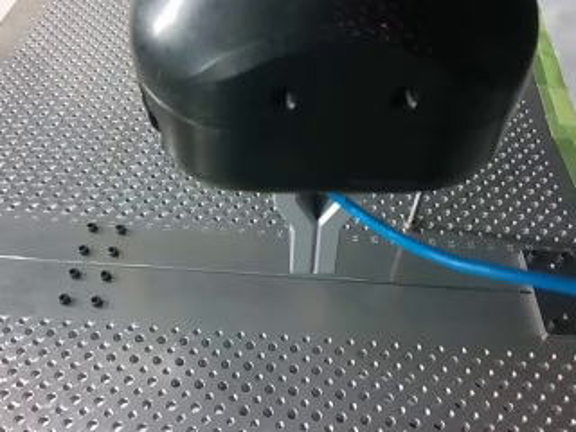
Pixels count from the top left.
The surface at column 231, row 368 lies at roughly 47 cm from the camera.
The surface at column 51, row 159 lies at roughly 64 cm from the camera.
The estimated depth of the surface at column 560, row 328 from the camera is 51 cm.
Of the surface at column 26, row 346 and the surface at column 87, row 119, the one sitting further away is the surface at column 87, row 119.
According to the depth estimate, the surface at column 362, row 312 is 52 cm from the camera.
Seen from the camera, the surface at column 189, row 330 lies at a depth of 49 cm.
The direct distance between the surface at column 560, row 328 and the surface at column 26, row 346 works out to 48 cm.
